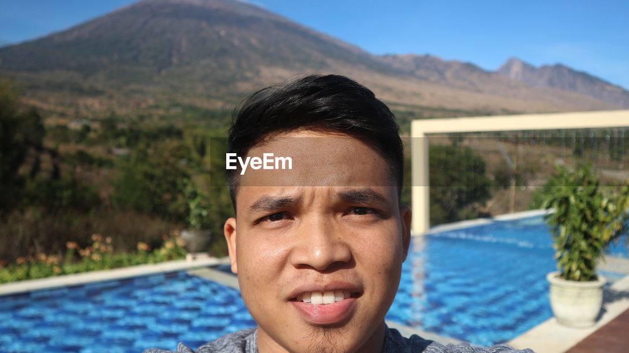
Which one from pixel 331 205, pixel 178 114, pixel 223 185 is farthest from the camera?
pixel 178 114

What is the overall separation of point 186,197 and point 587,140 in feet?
30.7

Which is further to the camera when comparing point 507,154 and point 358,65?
point 358,65

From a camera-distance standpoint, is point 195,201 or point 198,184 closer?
point 195,201

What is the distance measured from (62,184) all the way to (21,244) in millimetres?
2863

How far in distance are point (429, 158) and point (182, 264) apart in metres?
8.02

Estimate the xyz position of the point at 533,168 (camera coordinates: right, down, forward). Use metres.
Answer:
(6.23, -0.24, 13.42)

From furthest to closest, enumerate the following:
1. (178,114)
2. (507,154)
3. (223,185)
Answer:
(178,114) → (507,154) → (223,185)

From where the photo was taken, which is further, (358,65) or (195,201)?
(358,65)

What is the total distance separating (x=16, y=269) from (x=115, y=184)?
3898 mm

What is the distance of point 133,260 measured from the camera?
870 centimetres

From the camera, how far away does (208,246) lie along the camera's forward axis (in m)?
9.15

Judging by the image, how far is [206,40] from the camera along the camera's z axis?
70.4m

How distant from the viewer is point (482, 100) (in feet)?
209

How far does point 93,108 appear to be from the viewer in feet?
113

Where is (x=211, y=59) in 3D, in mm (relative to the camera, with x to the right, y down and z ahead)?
(-13230, -14999, 61176)

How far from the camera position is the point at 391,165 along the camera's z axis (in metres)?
0.97

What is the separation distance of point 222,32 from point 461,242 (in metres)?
70.6

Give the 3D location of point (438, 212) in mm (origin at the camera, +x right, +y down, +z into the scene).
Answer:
(3674, 1056, 14051)

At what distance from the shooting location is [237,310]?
688 centimetres

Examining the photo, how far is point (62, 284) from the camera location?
737 cm

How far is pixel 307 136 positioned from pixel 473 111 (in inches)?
1991

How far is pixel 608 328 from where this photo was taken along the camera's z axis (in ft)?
17.0
